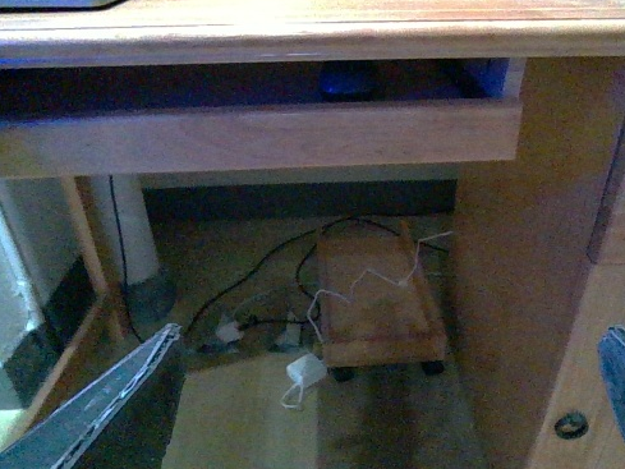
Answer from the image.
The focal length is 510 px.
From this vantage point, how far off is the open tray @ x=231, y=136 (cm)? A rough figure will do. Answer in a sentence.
The photo places the open tray @ x=231, y=136 at a depth of 40 centimetres.
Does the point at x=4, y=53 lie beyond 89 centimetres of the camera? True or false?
False.
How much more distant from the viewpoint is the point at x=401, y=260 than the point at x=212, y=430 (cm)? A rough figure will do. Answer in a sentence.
Subtracting the depth of the point at x=212, y=430 from that of the point at x=401, y=260 gives 26 centimetres.
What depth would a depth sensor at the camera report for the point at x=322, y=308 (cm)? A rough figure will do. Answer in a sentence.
The point at x=322, y=308 has a depth from the camera of 109 centimetres.
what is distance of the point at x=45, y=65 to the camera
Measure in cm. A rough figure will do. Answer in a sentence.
The camera sees the point at x=45, y=65 at a depth of 36 centimetres.
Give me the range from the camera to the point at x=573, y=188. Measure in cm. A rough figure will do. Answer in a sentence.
Measured from the camera, the point at x=573, y=188 is 50 centimetres away.
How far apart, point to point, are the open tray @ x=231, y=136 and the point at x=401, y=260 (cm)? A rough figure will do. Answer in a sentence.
The segment joining the open tray @ x=231, y=136 and the point at x=401, y=260 has a length of 87 centimetres.
